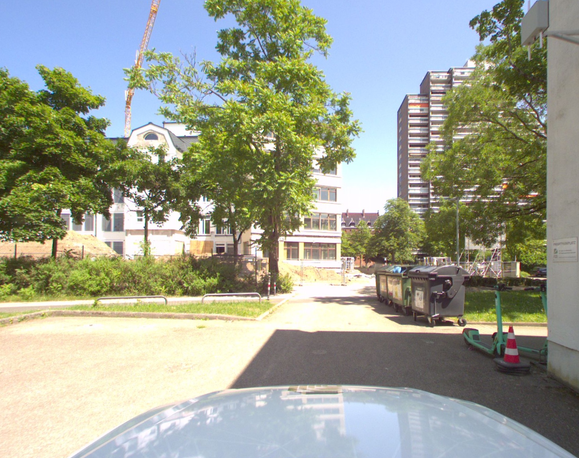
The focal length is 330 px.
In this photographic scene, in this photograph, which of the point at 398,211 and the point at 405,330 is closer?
the point at 405,330

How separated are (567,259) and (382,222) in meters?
53.4

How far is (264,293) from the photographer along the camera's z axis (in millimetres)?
15908

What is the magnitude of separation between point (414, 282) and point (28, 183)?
51.5 ft

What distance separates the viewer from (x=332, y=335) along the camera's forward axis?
6851 mm

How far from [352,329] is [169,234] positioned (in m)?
43.0

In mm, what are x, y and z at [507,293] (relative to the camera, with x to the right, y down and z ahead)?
(3443, 999, 4902)

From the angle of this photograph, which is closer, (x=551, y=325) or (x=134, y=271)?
(x=551, y=325)

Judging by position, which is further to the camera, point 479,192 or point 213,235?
point 213,235

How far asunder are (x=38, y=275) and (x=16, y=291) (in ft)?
3.01

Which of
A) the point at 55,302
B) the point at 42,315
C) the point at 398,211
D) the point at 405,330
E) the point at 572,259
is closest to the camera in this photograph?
the point at 572,259

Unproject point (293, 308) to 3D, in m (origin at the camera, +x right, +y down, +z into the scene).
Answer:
(0.19, 2.75, 11.28)

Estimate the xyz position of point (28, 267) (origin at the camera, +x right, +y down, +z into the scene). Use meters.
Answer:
(-10.77, 1.64, 14.41)

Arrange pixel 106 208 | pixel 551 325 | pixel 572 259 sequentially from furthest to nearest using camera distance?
1. pixel 106 208
2. pixel 551 325
3. pixel 572 259

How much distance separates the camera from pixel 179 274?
15.0 m

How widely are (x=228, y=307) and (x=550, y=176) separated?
899 cm

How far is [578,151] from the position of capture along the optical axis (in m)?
3.68

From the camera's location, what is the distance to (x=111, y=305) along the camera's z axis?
12317 millimetres

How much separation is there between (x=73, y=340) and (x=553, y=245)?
832cm

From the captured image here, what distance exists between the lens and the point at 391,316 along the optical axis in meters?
9.47

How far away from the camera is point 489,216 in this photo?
59.5 feet

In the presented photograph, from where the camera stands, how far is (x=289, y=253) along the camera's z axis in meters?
49.9

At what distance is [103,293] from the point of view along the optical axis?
1389 centimetres
